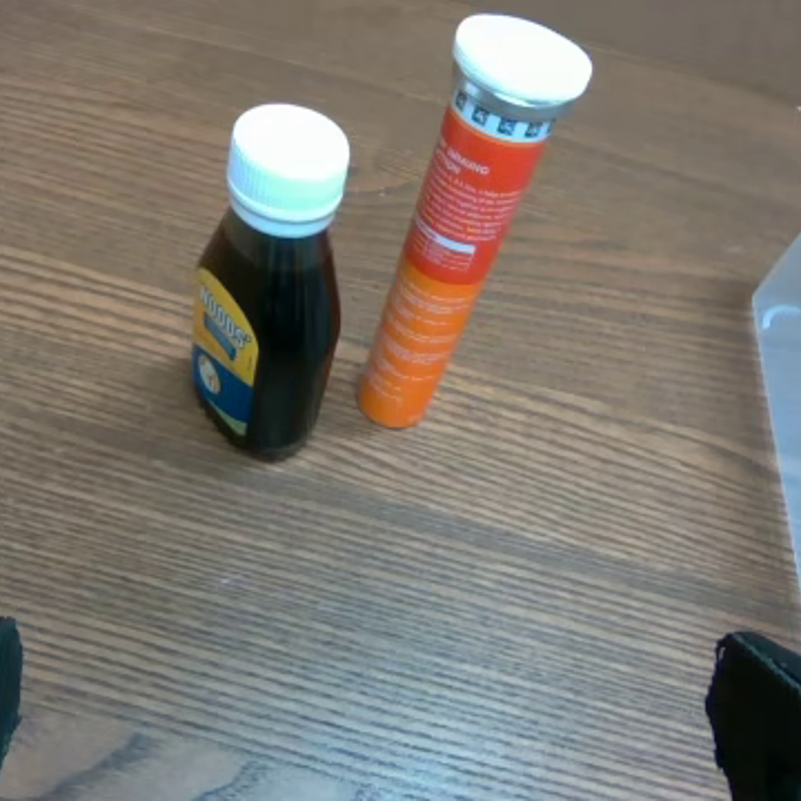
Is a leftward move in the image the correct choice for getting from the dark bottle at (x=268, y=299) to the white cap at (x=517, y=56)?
no
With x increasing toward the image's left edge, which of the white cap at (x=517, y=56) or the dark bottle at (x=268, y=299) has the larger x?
the dark bottle
